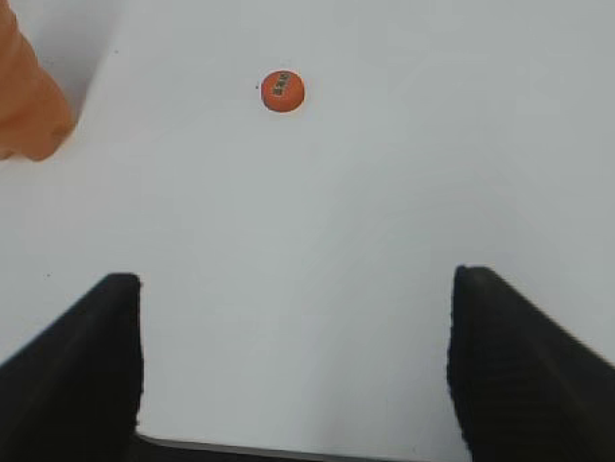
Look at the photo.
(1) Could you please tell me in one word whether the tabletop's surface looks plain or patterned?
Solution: Plain
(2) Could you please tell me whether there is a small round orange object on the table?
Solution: Yes, there is a small round orange object on the table.
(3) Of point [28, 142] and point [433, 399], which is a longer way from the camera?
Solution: point [28, 142]
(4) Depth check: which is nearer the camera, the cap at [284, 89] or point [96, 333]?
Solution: point [96, 333]
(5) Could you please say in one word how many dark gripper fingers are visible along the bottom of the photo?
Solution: Two
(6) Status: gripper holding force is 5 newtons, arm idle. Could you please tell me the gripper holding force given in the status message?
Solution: 5 newtons
